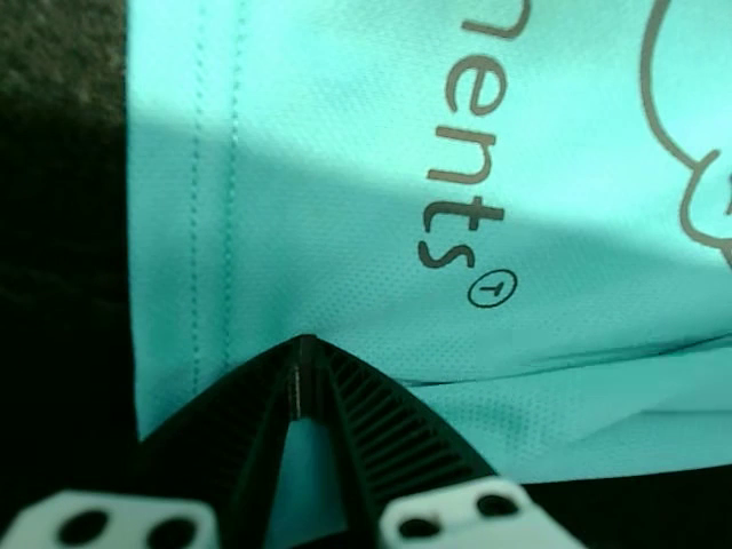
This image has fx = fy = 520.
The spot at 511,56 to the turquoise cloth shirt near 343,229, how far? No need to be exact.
5 centimeters.

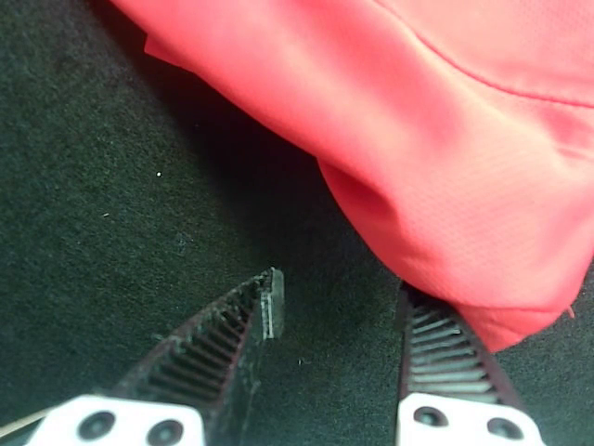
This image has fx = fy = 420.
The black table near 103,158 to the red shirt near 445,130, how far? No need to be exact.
11 centimeters.

